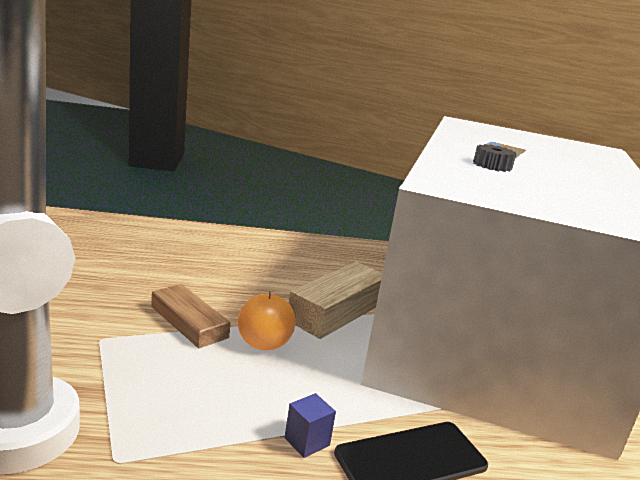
Query: Next, the distance between the phone at (412,455) and the block at (335,299).
Result: 25.0 centimetres.
Query: Can you tell how far the point at (52,175) is from the camera?
Result: 332.0 centimetres.
Query: Give me the direct distance from the point at (167,292) to the point at (521,455).
Result: 47.6 centimetres.
Query: How far away does the block at (335,299) sit from the point where this was shot?
Result: 80.6 centimetres.
Query: In this image, is the point at (521,455) over 85 centimetres away from the camera? Yes or no?
Result: No.
